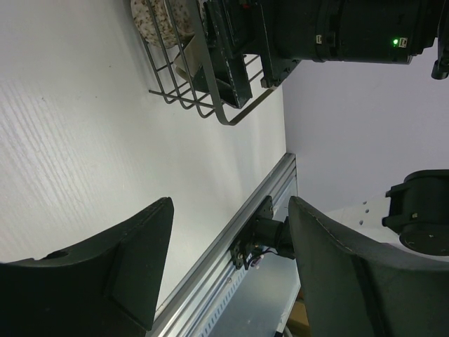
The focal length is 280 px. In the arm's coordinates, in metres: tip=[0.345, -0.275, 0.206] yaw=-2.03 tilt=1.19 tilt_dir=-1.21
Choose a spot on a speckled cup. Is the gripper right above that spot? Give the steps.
Speckled cup: at (181, 12)
Going straight down, the gripper lands at: (53, 177)
Offset right in the picture ~ 0.100 m
Offset up in the picture ~ 0.160 m
Picture right, in the arm's axes = (cos(yaw), sin(yaw)) = (cos(-2.03), sin(-2.03)) = (-0.443, -0.896)
Picture up, in the arm's axes = (-sin(yaw), cos(yaw)) = (0.896, -0.443)
Move = offset right * picture right + offset up * picture up = 0.100 * (-0.443, -0.896) + 0.160 * (0.896, -0.443) = (0.099, -0.160) m
New position = tip + move = (0.345, -0.275) + (0.099, -0.160) = (0.444, -0.435) m
Distance to move = sqrt(0.099**2 + (-0.160)**2) = 0.188 m
Lined up (within 0.02 m)? 0.188 >= 0.02, so no
